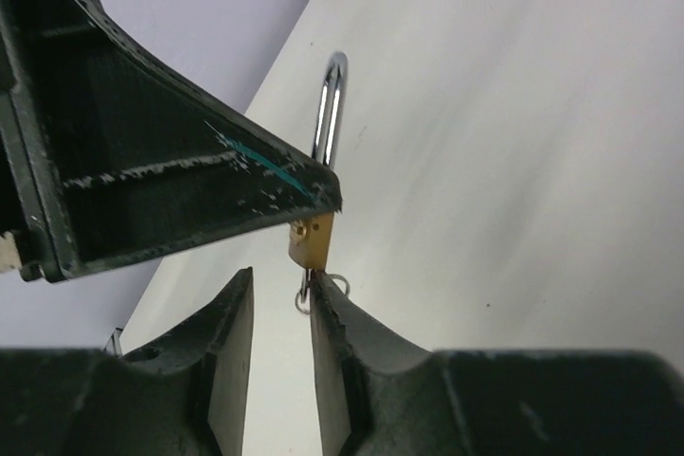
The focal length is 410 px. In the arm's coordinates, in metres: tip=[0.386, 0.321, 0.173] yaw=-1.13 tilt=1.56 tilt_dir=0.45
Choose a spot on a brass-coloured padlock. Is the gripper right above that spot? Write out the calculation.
Brass-coloured padlock: at (311, 232)
Spot straight below the gripper: (280, 275)
Error right in the picture ≈ 0.022 m
Error up in the picture ≈ 0.004 m
Picture right, in the arm's axes = (cos(yaw), sin(yaw)) = (cos(-1.13), sin(-1.13)) = (0.427, -0.904)
Picture up, in the arm's axes = (-sin(yaw), cos(yaw)) = (0.904, 0.427)
Move = error right * picture right + error up * picture up = 0.022 * (0.427, -0.904) + 0.004 * (0.904, 0.427) = (0.013, -0.018) m
Target = tip + move = (0.386, 0.321) + (0.013, -0.018) = (0.399, 0.303) m
Length of the move = sqrt(0.013^2 + (-0.018)^2) = 0.022 m
Lined up (within 0.02 m)? 0.022 >= 0.02, so no
